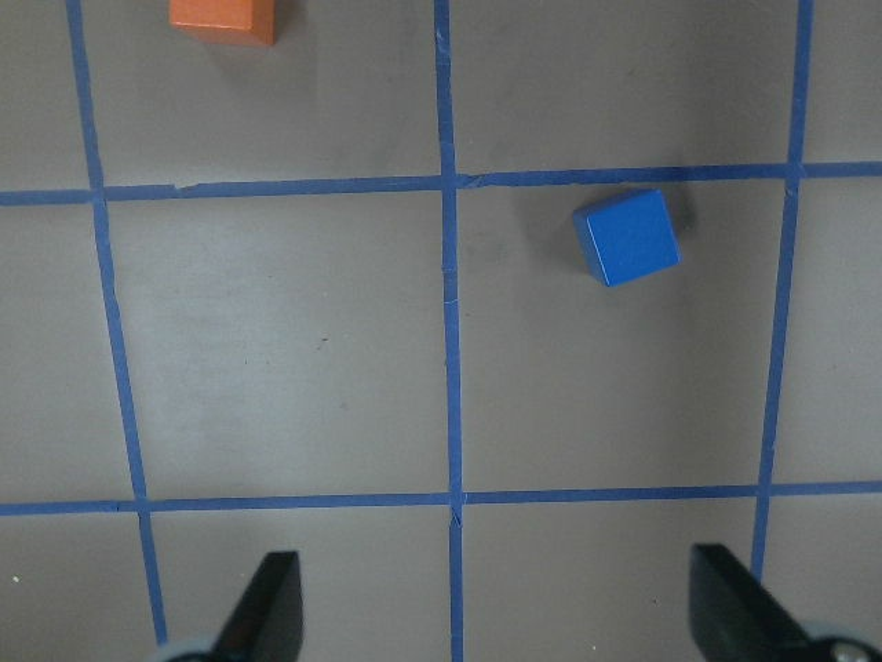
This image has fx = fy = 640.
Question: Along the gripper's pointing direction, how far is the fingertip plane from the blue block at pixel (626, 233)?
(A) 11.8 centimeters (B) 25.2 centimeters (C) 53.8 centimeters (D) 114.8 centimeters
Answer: (B) 25.2 centimeters

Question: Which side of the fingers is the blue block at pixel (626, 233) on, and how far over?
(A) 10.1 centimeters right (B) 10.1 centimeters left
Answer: (A) 10.1 centimeters right

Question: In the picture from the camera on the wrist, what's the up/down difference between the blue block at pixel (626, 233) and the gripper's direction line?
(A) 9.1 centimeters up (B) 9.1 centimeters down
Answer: (A) 9.1 centimeters up

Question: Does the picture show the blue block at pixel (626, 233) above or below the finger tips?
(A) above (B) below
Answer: (A) above

